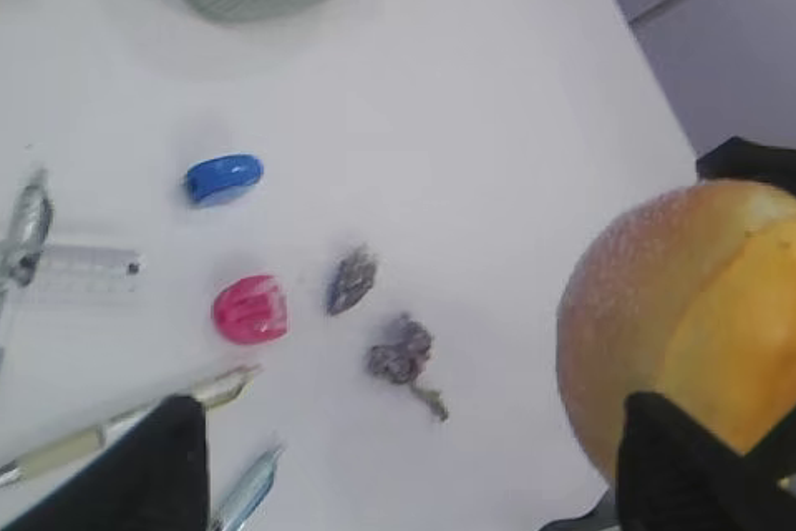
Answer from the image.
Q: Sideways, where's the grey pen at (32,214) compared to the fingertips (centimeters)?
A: It's 18.6 cm left.
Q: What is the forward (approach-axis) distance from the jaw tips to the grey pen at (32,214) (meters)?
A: Estimated 0.280 m.
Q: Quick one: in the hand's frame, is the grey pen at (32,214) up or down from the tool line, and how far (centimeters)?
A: Go 6.2 cm down.
